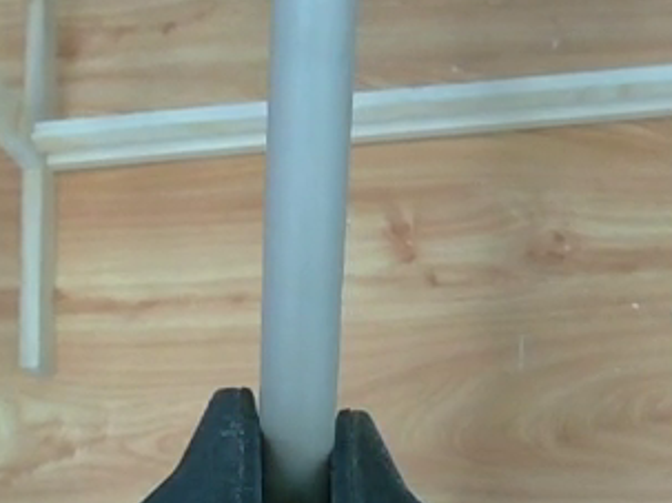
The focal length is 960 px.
Compare the depth of the surface at x=329, y=107 and the surface at x=593, y=306; which is closer to the camera?
The surface at x=329, y=107
